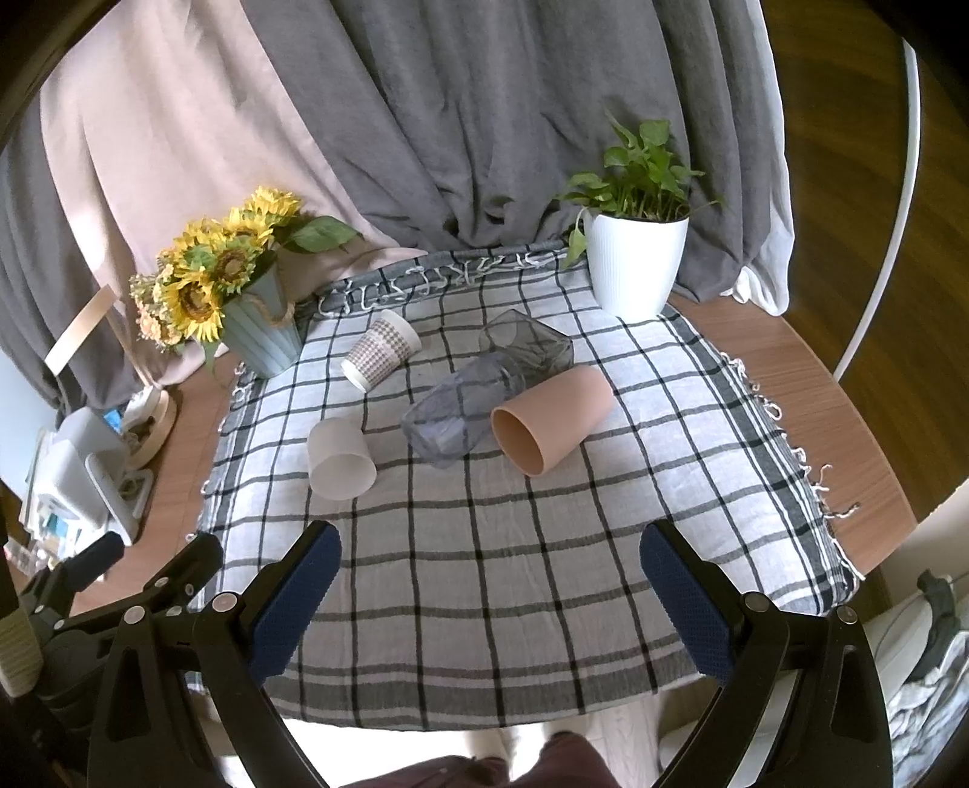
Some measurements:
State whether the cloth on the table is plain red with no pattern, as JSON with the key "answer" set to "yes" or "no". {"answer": "no"}
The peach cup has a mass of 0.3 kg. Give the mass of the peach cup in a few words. 0.3 kg
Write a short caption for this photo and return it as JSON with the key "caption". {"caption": "Cups lying on a checked cloth between a vase of sunflowers and a potted plant"}
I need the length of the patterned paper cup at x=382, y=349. Approximately 10.2 cm
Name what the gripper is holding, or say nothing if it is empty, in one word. nothing
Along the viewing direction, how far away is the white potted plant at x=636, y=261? Approximately 40.8 cm
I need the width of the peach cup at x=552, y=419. Approximately 6.7 cm
